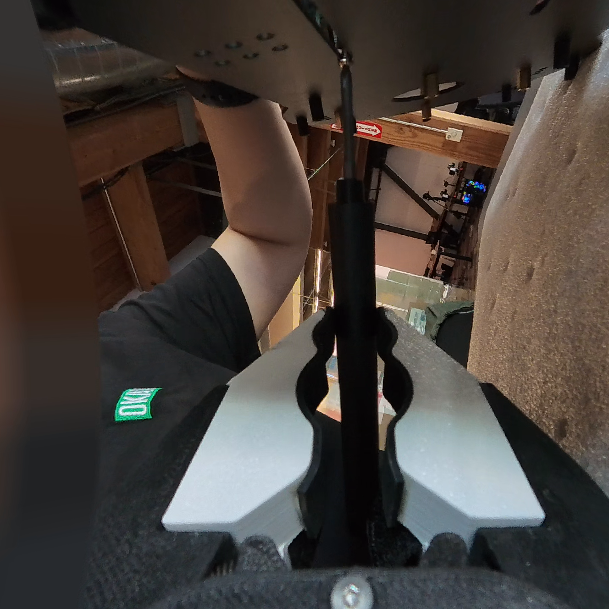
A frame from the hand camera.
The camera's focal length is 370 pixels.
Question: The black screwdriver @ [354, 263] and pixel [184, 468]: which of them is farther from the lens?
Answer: Of the black screwdriver @ [354, 263] and pixel [184, 468], the more distant from the viewpoint is the black screwdriver @ [354, 263].

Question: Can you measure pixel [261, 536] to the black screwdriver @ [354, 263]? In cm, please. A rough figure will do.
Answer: The distance from pixel [261, 536] to the black screwdriver @ [354, 263] is 9 centimeters.

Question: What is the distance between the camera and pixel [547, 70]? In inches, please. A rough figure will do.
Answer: The distance between the lens and pixel [547, 70] is 7 inches.

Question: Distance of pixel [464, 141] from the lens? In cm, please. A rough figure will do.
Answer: Relative to the camera, pixel [464, 141] sits at a depth of 297 centimeters.

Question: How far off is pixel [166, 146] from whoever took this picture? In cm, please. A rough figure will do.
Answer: From the lens, pixel [166, 146] is about 270 centimeters away.

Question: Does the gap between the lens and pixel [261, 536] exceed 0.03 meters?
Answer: Yes.

